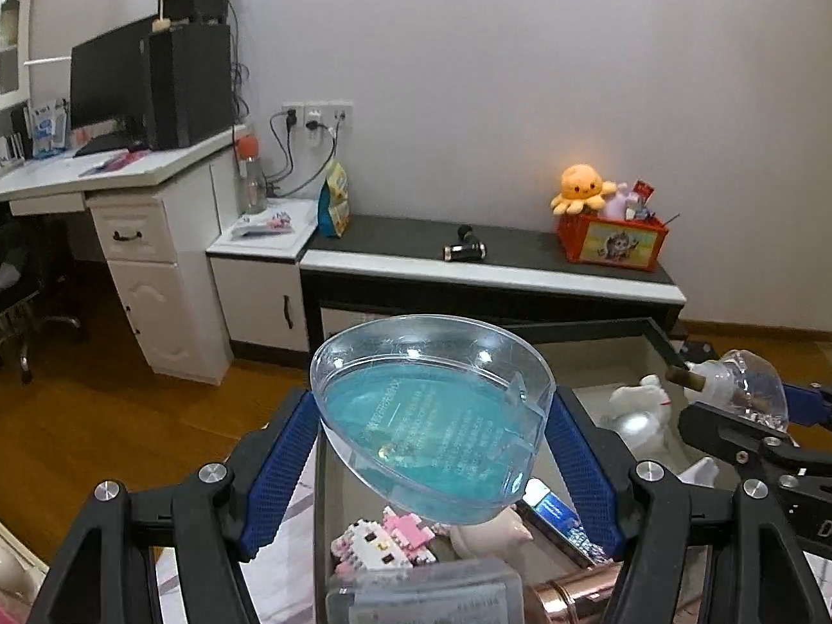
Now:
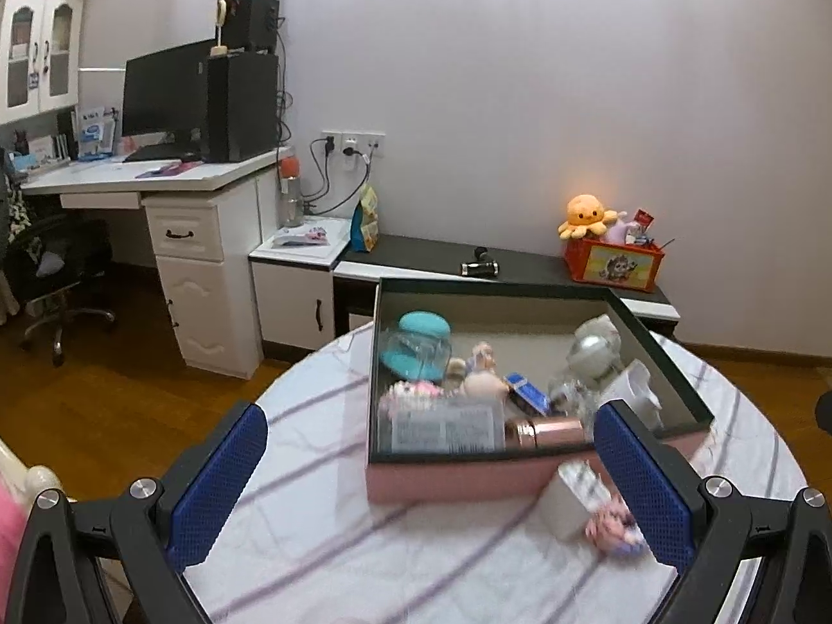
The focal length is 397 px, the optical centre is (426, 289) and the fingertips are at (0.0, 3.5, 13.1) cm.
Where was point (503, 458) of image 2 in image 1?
out of view
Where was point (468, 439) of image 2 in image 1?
out of view
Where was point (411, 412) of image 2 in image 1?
[379, 612]
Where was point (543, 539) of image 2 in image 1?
out of view
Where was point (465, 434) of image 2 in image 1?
out of view
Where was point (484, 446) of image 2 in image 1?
out of view
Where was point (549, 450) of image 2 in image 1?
out of view
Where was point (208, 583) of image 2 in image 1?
out of view
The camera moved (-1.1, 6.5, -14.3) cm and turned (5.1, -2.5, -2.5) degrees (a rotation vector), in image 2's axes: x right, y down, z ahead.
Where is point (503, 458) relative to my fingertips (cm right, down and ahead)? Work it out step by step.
Match in image 1: out of view, so can't triangulate
Depth by eye ≈ 22.9 cm
Right of the camera ≈ 4.8 cm
Down from the camera ≈ 10.6 cm
Offset = (right, down, depth) - fingertips = (4.8, 10.6, 22.9) - (0.0, 3.5, 13.1) = (4.8, 7.1, 9.8) cm
Between the fingers? no
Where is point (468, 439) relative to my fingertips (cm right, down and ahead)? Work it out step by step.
Match in image 1: out of view, so can't triangulate
Depth by eye ≈ 25.3 cm
Right of the camera ≈ 2.8 cm
Down from the camera ≈ 10.1 cm
Offset = (right, down, depth) - fingertips = (2.8, 10.1, 25.3) - (0.0, 3.5, 13.1) = (2.8, 6.6, 12.2) cm
Between the fingers? no
